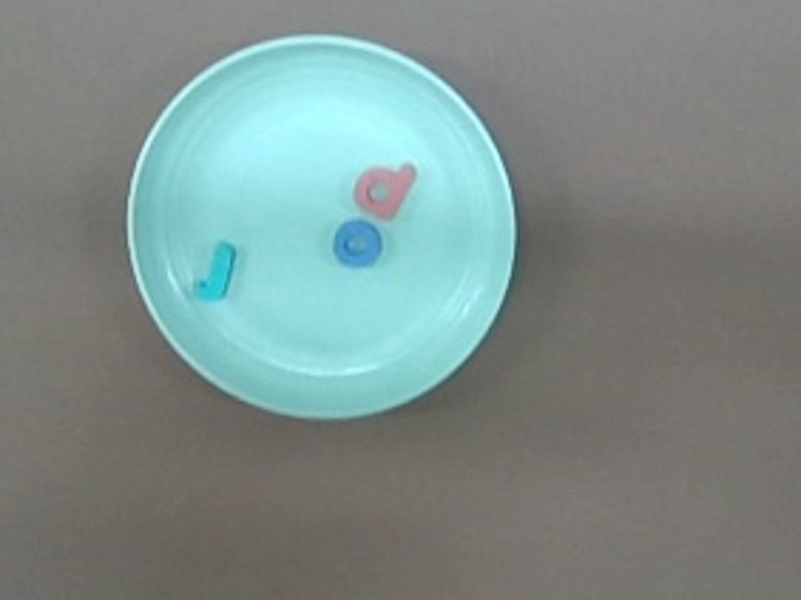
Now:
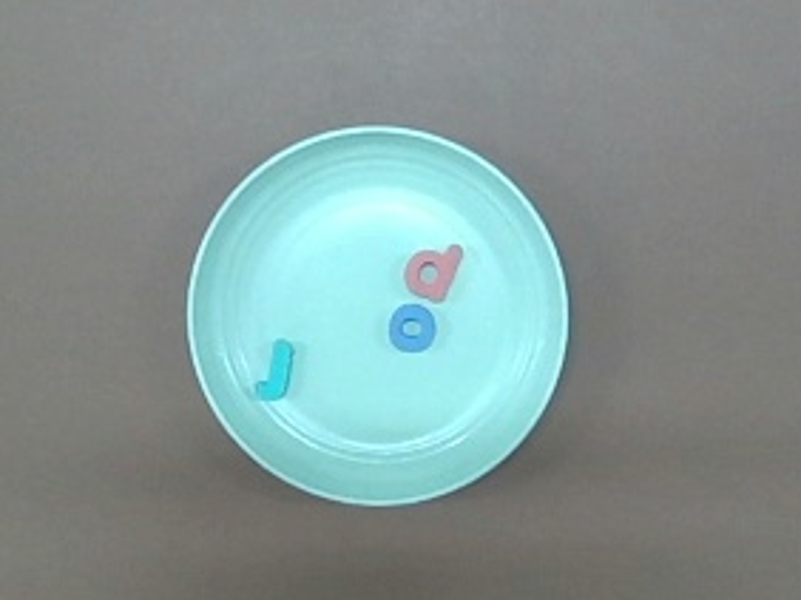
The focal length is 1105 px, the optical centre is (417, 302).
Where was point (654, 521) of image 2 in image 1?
[578, 454]
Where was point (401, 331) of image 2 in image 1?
[346, 245]
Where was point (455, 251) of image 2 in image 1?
[409, 170]
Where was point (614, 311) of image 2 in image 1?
[563, 246]
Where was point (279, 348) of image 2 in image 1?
[221, 250]
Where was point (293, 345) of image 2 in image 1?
[235, 248]
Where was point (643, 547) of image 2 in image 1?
[564, 477]
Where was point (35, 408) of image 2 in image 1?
out of view
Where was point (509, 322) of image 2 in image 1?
[456, 249]
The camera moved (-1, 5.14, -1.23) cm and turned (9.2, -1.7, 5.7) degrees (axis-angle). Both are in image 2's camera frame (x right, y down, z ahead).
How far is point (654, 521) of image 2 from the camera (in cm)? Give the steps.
Same point in image 1: (578, 454)
Lens distortion: small
With the camera's turn undone = (578, 454) rotated by (-9.2, 1.7, -5.7) degrees = (642, 622)
Shift in y = 622 − 521 = 101 px
Pixels from centre = 622 − 302 = 320 px
Depth = (focal length × move down − pixels from centre × move ahead) / shift = (1105 × 5.14 − 320 × (-1.23)) / 101 = (5679.7 − (-393.6)) / 101 = 6073.3 / 101 = 60.1 cm
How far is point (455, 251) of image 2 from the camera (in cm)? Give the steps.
Same point in image 1: (409, 170)
Lens distortion: small
With the camera's turn undone = (409, 170) rotated by (-9.2, 1.7, -5.7) degrees = (438, 348)
Shift in y = 348 − 251 = 97 px
Pixels from centre = 348 − 302 = 46 px
Depth = (focal length × move down − pixels from centre × move ahead) / shift = (1105 × 5.14 − 46 × (-1.23)) / 97 = (5679.7 − (-56.58)) / 97 = 5736.28 / 97 = 59.1 cm
